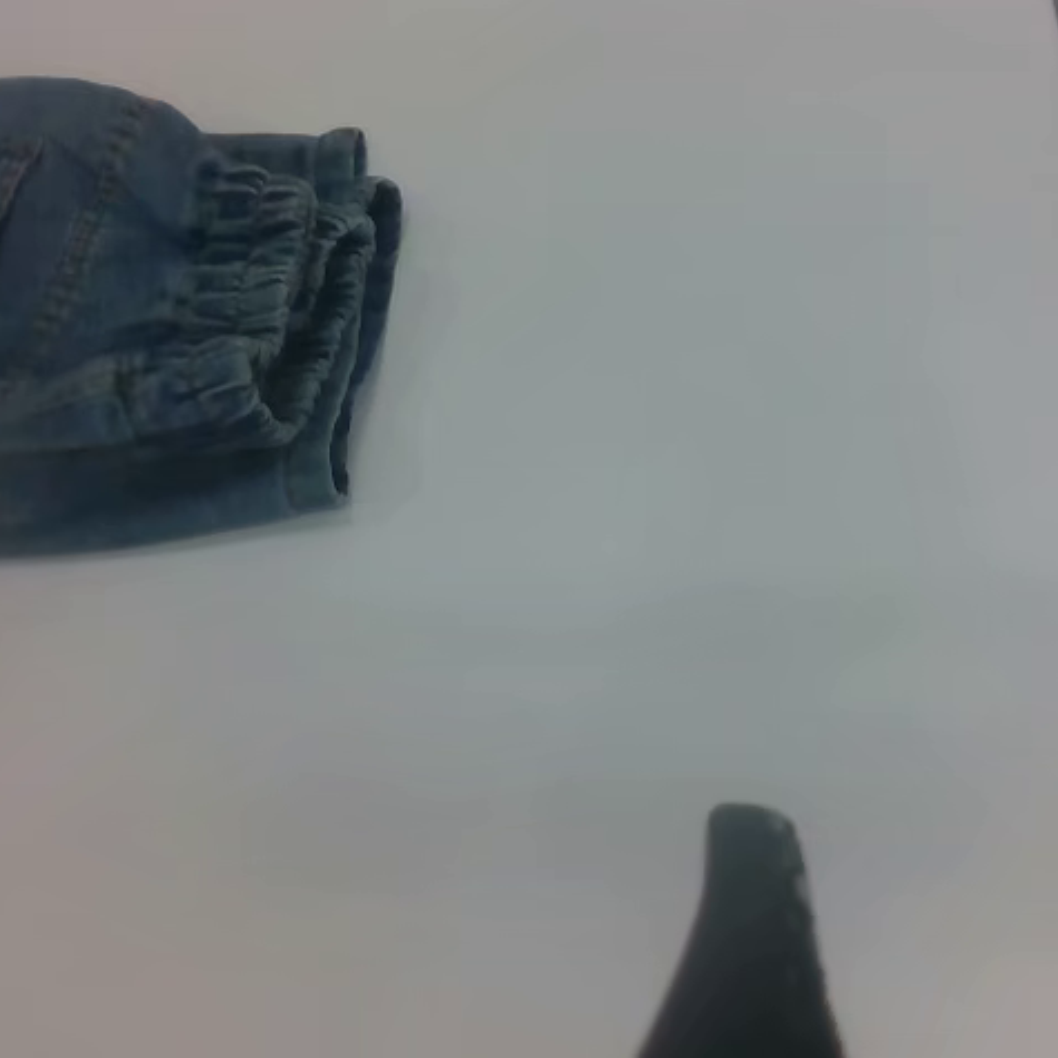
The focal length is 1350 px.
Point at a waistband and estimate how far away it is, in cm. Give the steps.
Pixel: (290, 301)
Endpoints: (183, 289), (379, 332)
Apparent size = sqrt((379 - 183)^2 + (332 - 289)^2) = 201 px
Actual size ≈ 7.7 cm
Distance = focal length * actual size / apparent size = 1350 * 7.7 / 201 = 51.7 cm
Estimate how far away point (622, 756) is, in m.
0.44
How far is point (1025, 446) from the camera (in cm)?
49.6
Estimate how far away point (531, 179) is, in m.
0.59
